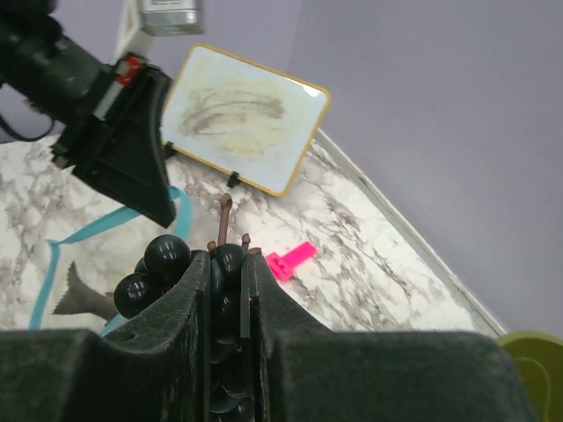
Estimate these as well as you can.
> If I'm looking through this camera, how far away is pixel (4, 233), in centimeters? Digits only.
56.2
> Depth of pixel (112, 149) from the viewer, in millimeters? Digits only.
279
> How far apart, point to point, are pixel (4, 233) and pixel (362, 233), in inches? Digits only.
23.7
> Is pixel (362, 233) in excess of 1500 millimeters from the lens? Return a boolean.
False
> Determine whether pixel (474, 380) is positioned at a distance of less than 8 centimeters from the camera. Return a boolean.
True
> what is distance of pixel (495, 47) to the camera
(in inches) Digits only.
21.3
